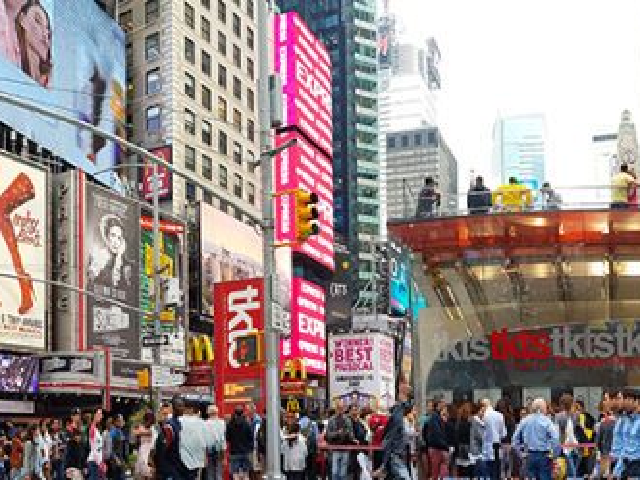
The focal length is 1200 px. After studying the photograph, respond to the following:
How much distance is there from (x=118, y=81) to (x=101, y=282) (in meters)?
15.8

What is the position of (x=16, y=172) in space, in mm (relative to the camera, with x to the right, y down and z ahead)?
(-12337, -2765, 50901)

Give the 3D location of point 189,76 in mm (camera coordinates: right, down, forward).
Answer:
(-7876, -10049, 74962)

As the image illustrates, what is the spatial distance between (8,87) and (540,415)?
39.8 m

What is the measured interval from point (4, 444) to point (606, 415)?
761 inches

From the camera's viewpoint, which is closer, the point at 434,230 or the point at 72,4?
the point at 434,230

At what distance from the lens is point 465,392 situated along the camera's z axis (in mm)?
30183

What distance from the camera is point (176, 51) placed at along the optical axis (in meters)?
73.1

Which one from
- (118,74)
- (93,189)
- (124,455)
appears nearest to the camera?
(124,455)

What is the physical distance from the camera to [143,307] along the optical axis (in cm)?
5732

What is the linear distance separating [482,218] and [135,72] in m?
48.2

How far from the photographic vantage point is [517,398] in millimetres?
29605

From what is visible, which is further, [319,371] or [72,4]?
[319,371]

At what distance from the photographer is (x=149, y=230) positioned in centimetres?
6096

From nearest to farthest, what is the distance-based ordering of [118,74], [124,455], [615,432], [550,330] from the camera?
[615,432], [124,455], [550,330], [118,74]

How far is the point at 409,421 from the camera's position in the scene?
22.0 meters

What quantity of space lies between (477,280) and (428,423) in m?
10.8

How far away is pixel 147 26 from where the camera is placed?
243 ft

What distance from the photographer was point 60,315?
52.5m

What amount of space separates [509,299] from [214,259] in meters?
35.3

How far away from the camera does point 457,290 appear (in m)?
31.5

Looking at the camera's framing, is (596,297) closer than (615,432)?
No

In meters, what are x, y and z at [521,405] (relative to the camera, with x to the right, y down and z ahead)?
(4.99, 4.12, 29.42)
